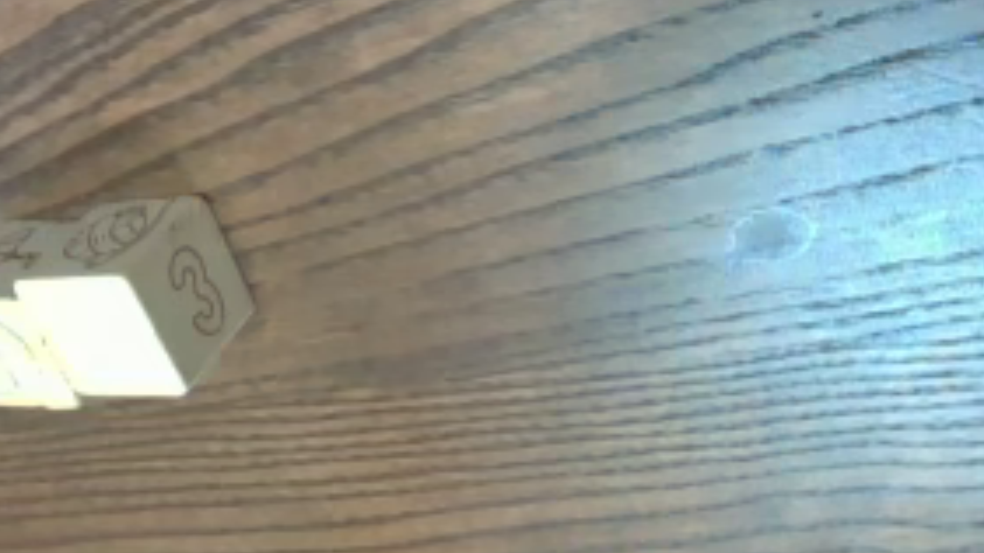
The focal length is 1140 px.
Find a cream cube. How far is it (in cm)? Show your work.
Location: (141, 306)
Opposite edges: (50, 352), (226, 250)
Span in pixels = √((226 − 50)² + (352 − 250)²) = 203 px
Real span ≈ 4.1 cm
Distance = focal length × real span / span in pixels = 1140 × 4.1 / 203 = 23.0 cm
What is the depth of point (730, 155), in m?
0.19
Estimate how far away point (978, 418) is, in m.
0.21
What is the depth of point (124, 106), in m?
0.23
